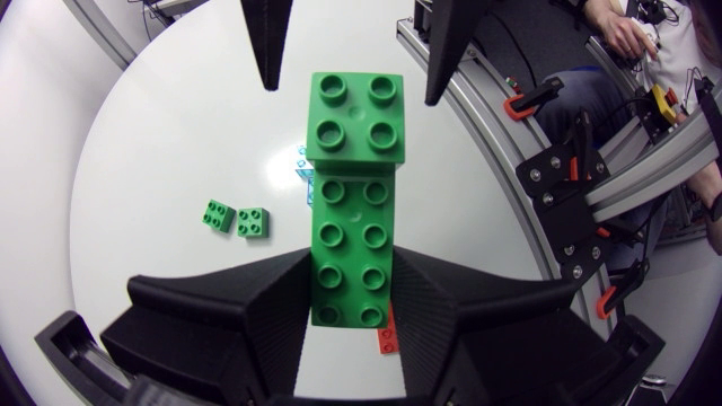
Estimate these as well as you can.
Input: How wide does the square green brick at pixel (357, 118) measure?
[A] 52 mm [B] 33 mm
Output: B
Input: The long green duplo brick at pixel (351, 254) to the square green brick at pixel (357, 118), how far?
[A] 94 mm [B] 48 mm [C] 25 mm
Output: B
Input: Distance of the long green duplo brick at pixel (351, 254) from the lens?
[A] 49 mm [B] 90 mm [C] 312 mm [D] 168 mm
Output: B
